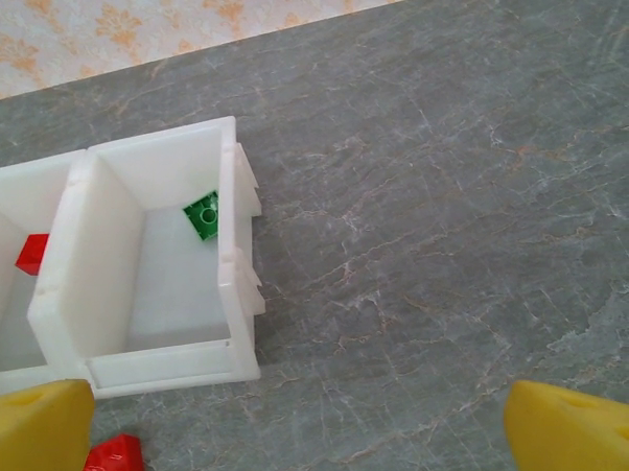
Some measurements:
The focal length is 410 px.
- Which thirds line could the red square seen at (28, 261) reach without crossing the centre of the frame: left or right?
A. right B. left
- B
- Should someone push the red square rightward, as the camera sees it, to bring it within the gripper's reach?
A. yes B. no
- A
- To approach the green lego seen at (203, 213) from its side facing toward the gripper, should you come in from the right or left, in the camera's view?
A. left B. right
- B
